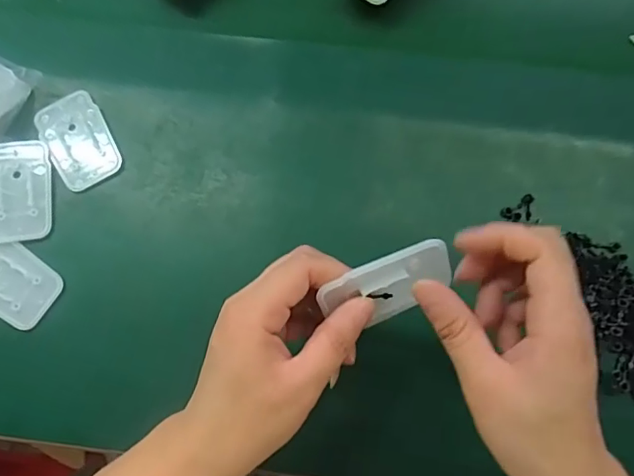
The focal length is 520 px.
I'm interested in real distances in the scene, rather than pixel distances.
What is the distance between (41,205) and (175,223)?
0.301 feet

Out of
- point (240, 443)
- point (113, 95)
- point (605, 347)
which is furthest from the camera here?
point (113, 95)

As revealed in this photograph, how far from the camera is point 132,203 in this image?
14.08 inches

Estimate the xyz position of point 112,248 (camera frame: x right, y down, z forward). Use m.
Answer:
(-0.140, 0.007, 0.353)

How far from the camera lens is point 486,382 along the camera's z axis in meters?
0.236

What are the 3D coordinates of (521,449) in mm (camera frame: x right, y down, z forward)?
(90, 93, 227)

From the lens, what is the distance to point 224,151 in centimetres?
36.4

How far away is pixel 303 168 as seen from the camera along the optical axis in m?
0.368

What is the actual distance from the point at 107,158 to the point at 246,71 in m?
0.116

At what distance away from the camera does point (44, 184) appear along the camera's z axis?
1.171ft

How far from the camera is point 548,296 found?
0.741 ft

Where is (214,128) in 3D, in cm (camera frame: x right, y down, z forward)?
(-7.3, -7.8, 36.7)

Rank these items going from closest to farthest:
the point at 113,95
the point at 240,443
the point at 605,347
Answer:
the point at 240,443
the point at 605,347
the point at 113,95

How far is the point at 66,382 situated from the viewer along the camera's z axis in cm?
34.4

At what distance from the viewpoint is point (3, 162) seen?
35.4 centimetres

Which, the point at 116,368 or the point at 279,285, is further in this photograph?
the point at 116,368

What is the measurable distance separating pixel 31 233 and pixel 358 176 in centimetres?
22.8

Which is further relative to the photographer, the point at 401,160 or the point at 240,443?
the point at 401,160

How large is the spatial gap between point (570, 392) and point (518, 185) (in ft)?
0.577

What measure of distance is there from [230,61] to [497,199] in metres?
0.215

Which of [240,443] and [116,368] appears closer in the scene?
[240,443]

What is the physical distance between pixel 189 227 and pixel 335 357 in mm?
159

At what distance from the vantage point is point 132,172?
1.188 ft
